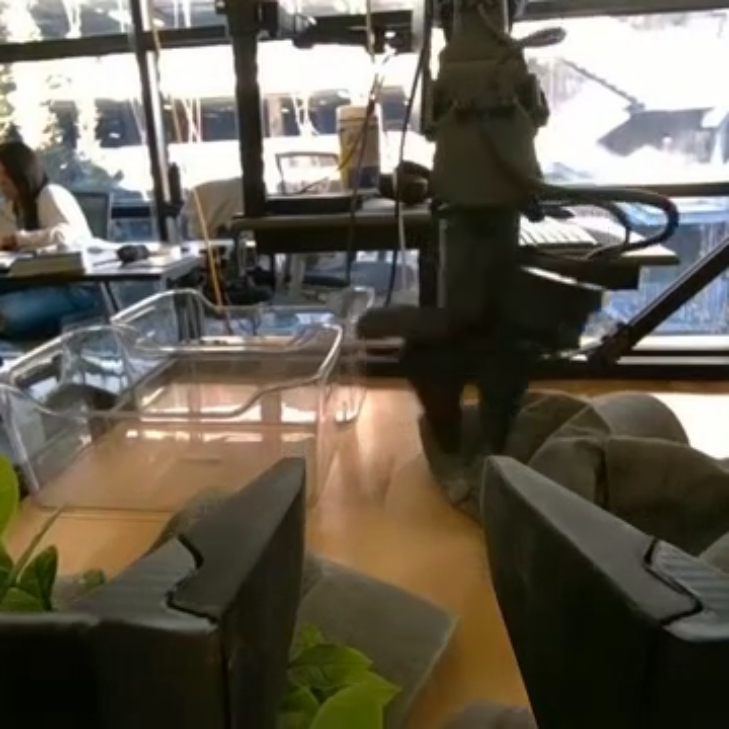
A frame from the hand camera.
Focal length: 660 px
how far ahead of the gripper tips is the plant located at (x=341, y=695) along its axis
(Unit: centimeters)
2.5 cm or so.

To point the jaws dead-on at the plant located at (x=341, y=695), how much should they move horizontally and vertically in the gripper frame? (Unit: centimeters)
It's 1.0 cm left and 7.3 cm down.

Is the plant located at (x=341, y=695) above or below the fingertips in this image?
In the image, the plant located at (x=341, y=695) is below the fingertips.

